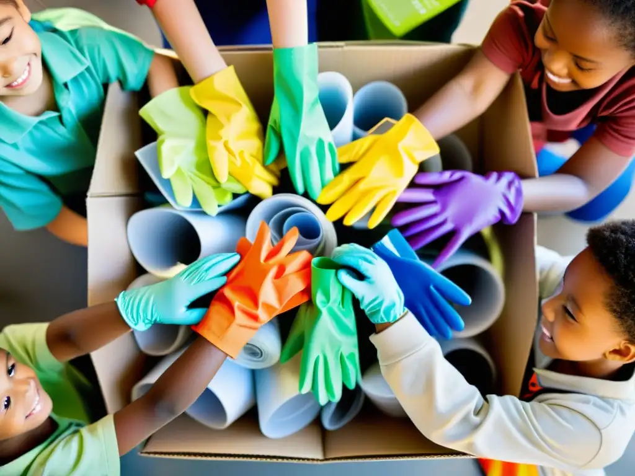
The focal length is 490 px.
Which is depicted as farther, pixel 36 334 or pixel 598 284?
pixel 36 334

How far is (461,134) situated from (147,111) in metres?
0.50

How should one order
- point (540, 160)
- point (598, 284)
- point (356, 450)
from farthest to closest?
1. point (540, 160)
2. point (356, 450)
3. point (598, 284)

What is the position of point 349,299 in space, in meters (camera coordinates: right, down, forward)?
(0.04, 0.08, 0.61)

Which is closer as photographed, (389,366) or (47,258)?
(389,366)

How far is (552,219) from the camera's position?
104 centimetres

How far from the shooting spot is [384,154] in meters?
0.64

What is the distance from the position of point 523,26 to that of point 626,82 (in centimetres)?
15

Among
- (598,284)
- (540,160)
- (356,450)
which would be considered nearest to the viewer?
(598,284)

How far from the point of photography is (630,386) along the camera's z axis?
63cm

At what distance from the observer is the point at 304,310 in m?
0.64

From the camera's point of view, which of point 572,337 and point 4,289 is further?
point 4,289

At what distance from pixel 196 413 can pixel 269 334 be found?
0.63 feet

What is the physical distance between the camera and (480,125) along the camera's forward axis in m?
0.81

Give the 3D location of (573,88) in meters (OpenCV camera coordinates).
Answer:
(0.33, -0.19, 0.62)

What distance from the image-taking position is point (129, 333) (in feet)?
2.37

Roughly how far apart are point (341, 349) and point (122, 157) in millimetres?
408

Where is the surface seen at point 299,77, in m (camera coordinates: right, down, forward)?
(-0.02, -0.20, 0.61)

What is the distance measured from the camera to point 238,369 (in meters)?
0.71

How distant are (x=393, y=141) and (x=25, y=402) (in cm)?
57

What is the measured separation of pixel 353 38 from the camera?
96 centimetres

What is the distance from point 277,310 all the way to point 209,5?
593mm

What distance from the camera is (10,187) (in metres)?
0.75
